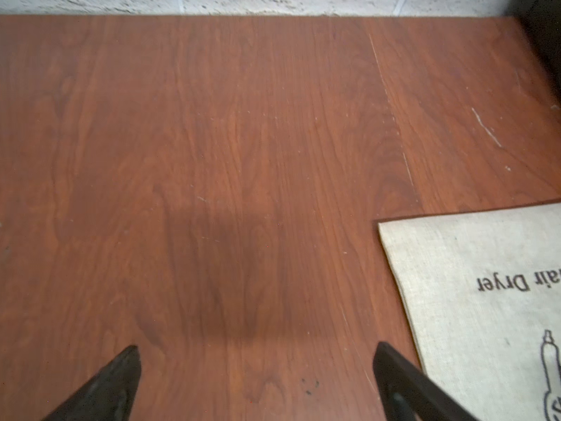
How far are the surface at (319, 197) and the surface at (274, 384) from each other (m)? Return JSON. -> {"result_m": 0.146}
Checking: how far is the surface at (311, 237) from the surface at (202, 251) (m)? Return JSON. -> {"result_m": 0.095}
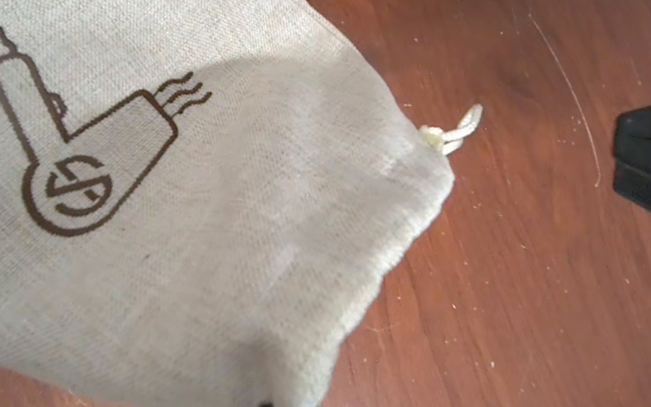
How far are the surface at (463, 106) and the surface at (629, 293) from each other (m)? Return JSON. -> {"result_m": 0.159}
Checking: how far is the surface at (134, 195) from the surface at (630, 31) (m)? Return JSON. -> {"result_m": 0.394}
